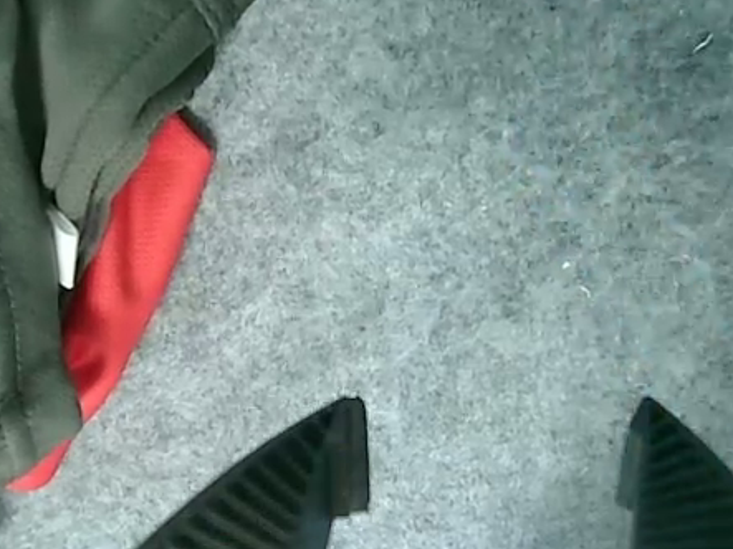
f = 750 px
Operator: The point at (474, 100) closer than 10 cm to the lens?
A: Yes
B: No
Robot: B
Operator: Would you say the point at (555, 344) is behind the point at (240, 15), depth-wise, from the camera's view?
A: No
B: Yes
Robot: B
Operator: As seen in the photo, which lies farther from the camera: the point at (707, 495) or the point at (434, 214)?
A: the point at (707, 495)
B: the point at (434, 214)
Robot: B
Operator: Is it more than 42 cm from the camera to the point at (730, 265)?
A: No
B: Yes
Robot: A
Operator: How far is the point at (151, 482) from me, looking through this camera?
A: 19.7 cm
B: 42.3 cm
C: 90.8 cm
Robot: A
